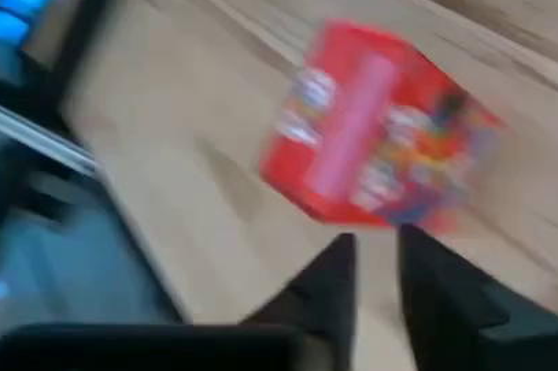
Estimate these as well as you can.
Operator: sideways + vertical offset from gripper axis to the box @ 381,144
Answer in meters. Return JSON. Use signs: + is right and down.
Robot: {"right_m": 0.008, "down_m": -0.004}
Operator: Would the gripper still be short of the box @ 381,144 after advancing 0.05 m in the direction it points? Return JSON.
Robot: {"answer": true}
